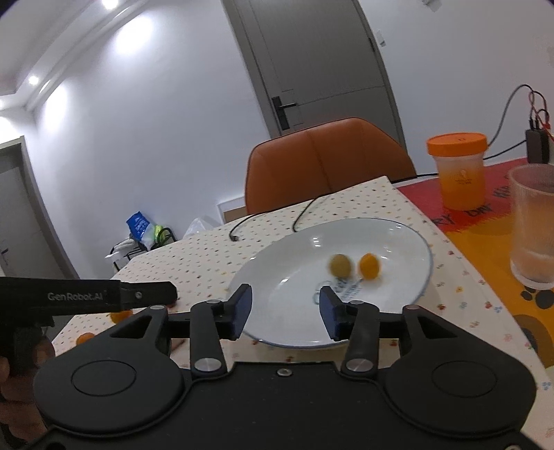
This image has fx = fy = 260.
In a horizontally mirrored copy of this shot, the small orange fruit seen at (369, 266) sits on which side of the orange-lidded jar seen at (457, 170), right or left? right
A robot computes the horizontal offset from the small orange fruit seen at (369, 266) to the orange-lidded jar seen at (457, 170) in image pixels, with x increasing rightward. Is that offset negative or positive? positive
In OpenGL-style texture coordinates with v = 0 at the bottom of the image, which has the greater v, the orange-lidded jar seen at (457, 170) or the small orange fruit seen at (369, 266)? the orange-lidded jar
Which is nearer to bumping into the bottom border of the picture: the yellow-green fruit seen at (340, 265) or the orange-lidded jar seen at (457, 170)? the yellow-green fruit
